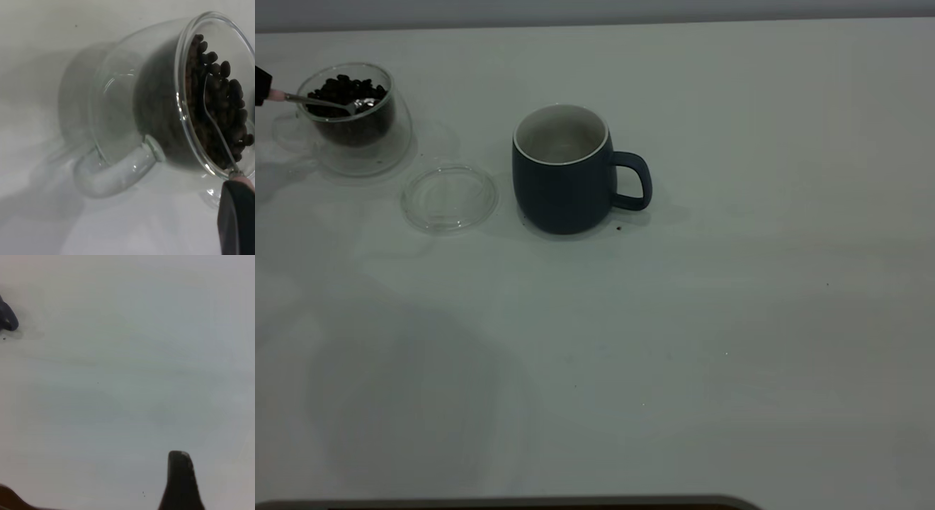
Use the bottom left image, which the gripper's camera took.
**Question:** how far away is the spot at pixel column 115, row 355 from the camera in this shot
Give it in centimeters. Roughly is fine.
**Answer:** 55 centimeters, roughly.

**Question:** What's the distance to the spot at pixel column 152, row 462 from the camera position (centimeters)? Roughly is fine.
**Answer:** The spot at pixel column 152, row 462 sits about 47 centimeters away.

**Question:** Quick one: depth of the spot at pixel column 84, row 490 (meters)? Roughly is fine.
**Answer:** 0.45 meters.

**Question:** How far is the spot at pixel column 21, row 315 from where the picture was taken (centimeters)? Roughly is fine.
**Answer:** About 59 centimeters from the camera.

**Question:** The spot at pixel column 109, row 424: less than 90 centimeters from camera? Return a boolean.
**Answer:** true

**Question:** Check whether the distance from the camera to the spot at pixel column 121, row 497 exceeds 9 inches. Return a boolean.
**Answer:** true

